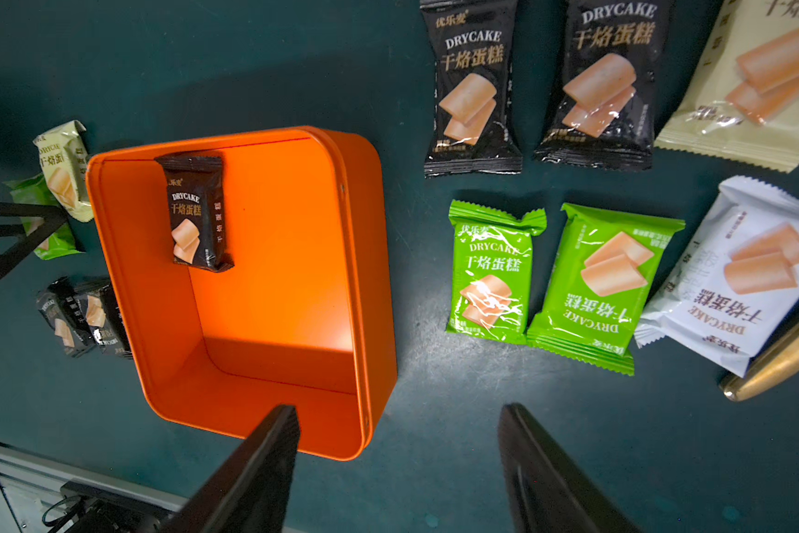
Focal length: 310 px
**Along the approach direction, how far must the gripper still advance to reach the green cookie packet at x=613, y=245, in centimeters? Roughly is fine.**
Estimated 8 cm.

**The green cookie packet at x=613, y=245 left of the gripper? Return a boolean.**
false

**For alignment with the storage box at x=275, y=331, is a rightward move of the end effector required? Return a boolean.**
false

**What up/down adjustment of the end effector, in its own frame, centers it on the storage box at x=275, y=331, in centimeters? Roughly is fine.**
The up/down move of the end effector in its own frame that lines it up with the storage box at x=275, y=331 is 8 cm down.

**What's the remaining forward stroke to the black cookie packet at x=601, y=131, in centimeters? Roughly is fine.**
10 cm ahead.

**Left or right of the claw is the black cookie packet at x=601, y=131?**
Right for the black cookie packet at x=601, y=131.

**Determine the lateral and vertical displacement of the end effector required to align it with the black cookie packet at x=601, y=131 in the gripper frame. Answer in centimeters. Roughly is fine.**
Move the gripper 10 cm right and 7 cm up.

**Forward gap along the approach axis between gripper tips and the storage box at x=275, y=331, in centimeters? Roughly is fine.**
14 cm.

